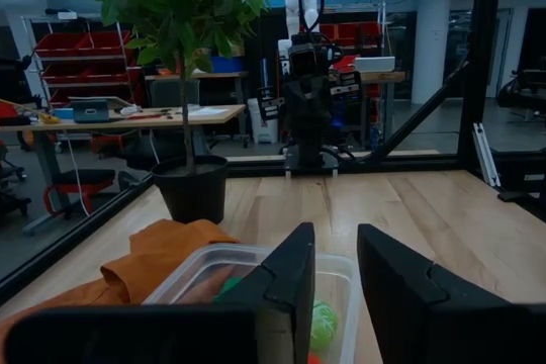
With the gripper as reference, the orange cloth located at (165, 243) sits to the left.
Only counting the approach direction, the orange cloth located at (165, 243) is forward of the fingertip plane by twenty-six centimetres.
